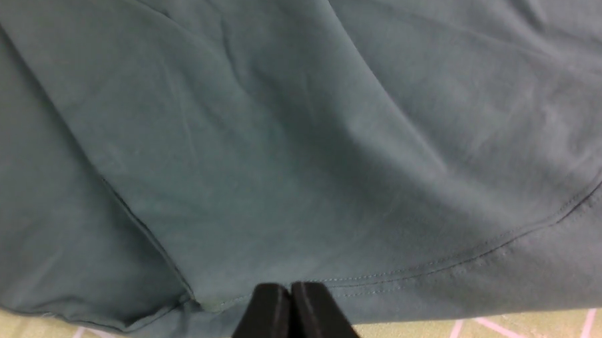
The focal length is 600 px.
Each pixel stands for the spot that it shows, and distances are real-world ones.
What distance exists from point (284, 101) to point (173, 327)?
12.1cm

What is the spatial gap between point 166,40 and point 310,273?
5.70 inches

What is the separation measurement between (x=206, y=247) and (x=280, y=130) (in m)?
0.068

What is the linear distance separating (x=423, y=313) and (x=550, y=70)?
0.138 meters

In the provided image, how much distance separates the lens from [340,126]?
29.8cm

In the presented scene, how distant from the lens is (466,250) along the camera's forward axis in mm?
276

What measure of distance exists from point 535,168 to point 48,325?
0.235 meters

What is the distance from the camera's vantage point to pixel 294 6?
322mm

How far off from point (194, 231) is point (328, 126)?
0.271 feet

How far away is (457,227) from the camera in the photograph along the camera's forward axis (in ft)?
0.916

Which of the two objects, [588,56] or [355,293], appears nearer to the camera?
[355,293]

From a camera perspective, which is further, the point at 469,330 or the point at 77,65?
the point at 77,65

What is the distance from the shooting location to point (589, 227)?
278 mm

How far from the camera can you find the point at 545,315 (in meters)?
0.268

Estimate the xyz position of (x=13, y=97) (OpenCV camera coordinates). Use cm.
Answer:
(-14.9, -3.7, 30.8)

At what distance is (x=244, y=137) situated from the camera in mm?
297

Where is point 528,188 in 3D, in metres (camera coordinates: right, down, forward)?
(0.105, 0.009, 0.285)

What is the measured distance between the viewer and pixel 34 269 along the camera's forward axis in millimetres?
276

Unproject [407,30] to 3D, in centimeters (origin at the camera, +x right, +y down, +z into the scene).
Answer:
(5.5, -7.1, 31.6)

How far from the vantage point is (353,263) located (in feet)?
0.898
